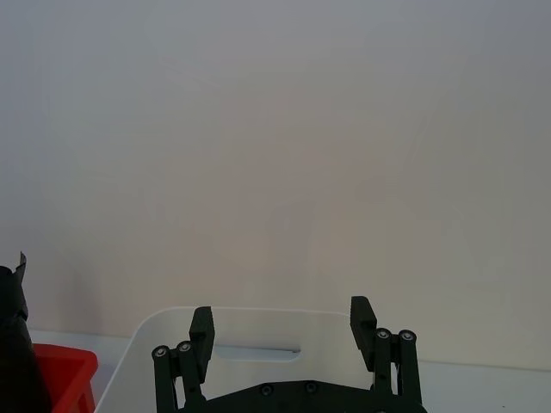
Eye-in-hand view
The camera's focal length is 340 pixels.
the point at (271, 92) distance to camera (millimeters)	284
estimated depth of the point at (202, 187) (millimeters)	323
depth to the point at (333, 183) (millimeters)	316
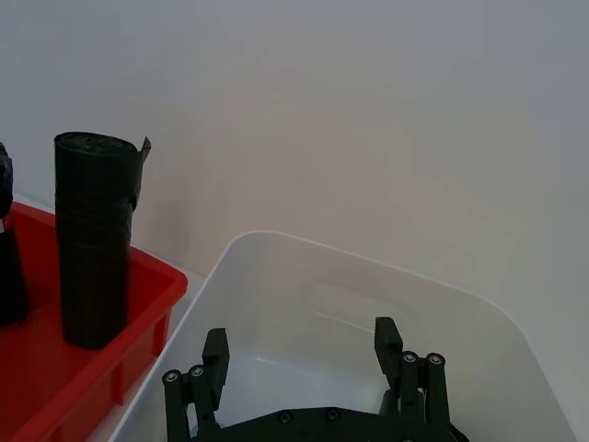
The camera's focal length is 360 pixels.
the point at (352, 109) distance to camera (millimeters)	279
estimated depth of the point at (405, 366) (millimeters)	134
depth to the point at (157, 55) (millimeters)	309
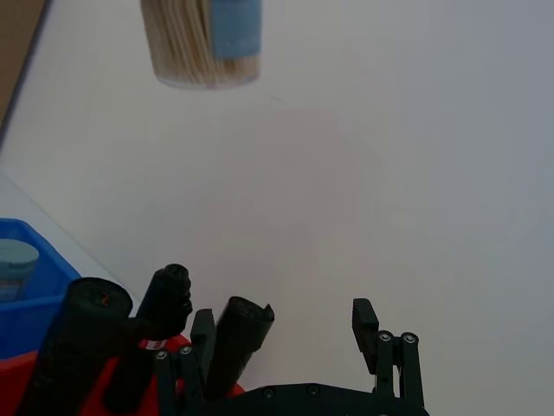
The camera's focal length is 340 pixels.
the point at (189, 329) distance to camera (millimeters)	479
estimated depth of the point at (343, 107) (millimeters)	410
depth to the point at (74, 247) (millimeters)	576
